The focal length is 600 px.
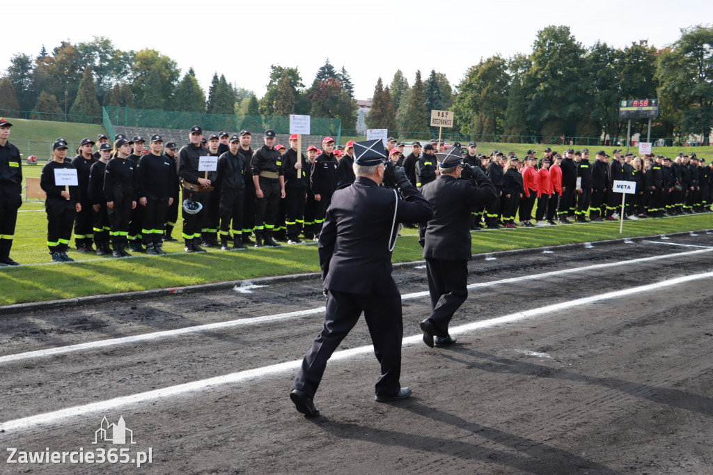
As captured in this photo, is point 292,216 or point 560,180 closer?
point 292,216

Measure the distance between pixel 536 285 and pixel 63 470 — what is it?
889 cm

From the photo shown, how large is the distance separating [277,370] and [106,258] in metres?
7.34

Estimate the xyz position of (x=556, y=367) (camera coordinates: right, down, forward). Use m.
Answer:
(2.16, 1.40, 6.51)

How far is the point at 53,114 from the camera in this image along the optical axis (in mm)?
77625

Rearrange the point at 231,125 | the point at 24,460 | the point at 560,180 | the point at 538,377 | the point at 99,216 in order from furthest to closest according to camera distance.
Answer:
the point at 231,125 > the point at 560,180 > the point at 99,216 > the point at 538,377 > the point at 24,460

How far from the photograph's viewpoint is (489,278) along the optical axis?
11.8m

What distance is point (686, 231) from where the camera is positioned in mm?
21016

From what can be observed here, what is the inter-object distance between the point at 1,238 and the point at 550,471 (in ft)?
34.2

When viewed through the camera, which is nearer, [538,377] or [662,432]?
[662,432]

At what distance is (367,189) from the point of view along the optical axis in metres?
5.23

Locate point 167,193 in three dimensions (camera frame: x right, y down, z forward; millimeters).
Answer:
(-4081, -939, 12992)

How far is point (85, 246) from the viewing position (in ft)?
43.0

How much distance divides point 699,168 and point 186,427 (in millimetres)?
30158

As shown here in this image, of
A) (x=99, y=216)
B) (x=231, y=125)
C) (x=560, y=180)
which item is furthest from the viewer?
(x=231, y=125)

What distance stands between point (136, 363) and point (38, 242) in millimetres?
9641

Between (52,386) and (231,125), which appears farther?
(231,125)

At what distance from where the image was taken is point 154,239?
12.9 metres

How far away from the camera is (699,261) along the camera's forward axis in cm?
1455

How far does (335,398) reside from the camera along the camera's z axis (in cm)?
552

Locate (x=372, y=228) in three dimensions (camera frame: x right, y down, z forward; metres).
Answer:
(0.14, -0.08, 5.21)

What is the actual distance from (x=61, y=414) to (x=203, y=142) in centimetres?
1017

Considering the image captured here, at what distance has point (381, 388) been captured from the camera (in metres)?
5.45
